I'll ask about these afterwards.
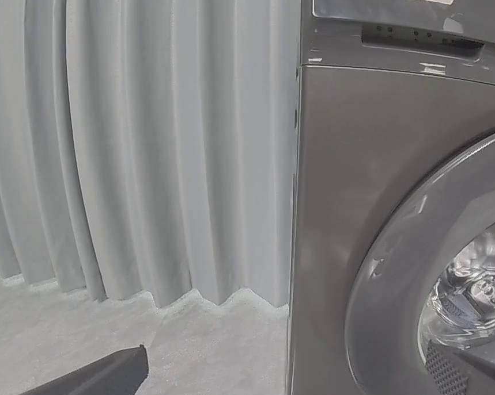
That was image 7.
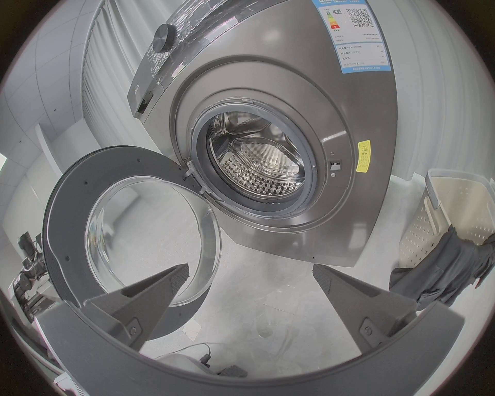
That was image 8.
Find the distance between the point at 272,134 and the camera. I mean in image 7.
78.5 cm.

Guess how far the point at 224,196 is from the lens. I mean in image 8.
42.4 cm.

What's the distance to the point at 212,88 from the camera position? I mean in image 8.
18.7 cm.

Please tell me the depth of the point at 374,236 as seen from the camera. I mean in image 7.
29.4 cm.

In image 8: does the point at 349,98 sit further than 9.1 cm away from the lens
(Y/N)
Y.

